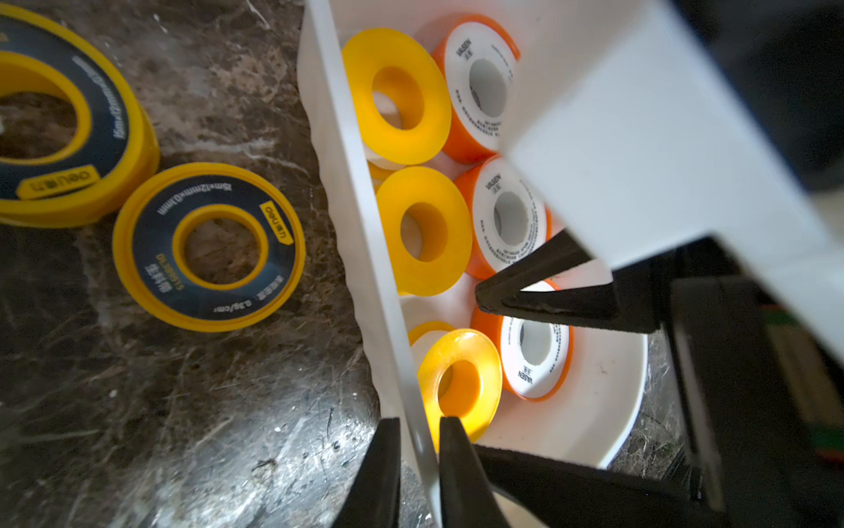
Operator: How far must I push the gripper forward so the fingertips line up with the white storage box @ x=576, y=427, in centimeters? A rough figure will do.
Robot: 5 cm.
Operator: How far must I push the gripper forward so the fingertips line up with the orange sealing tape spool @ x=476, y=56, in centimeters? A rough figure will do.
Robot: 14 cm.
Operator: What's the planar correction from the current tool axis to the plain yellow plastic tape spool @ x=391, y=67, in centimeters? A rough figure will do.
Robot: 1 cm left; 10 cm up.
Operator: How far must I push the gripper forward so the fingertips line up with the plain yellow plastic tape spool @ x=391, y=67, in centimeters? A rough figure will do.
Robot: 10 cm.
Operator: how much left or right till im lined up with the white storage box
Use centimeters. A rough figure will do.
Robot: 9 cm right.
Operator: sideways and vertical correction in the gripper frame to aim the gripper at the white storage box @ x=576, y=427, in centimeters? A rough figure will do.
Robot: 9 cm right; 6 cm down.
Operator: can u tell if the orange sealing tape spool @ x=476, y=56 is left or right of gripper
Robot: Right.
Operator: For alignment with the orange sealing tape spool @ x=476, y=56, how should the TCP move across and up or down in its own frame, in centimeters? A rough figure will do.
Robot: 3 cm right; 11 cm up.
